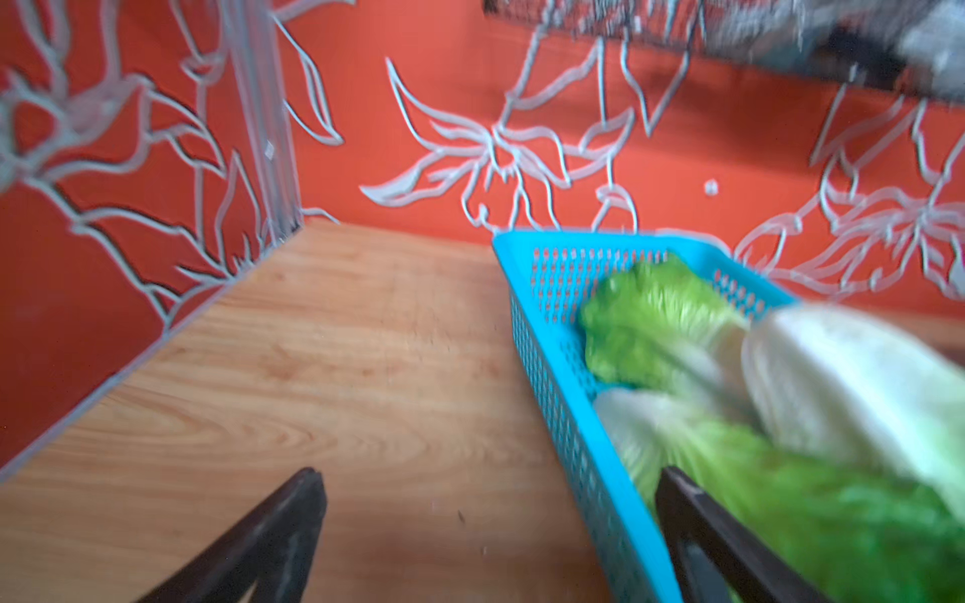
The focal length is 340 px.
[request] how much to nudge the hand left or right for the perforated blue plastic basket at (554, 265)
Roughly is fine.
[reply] Right by 7cm.
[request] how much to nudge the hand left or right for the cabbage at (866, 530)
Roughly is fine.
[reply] Right by 13cm.
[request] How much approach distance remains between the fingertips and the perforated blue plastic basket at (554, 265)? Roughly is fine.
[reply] 27cm.
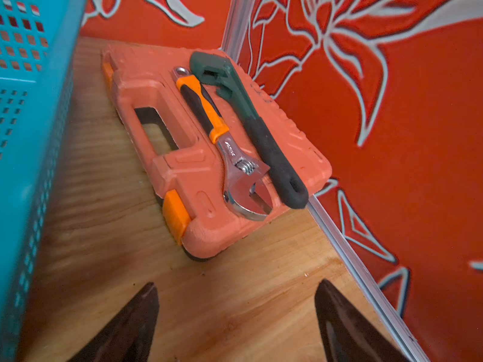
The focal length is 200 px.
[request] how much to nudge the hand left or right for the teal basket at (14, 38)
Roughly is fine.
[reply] Left by 25cm.
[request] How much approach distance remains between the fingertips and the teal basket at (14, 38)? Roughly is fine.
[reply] 19cm.
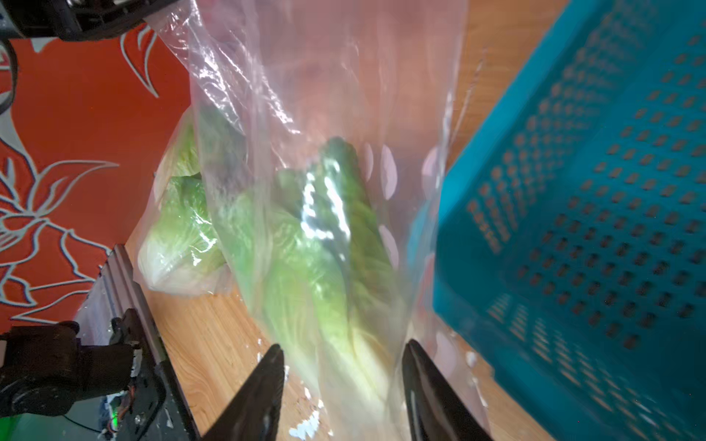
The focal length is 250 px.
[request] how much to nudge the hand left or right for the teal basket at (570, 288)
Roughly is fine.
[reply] Right by 15cm.
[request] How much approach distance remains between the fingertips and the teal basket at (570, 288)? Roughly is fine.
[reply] 7cm.
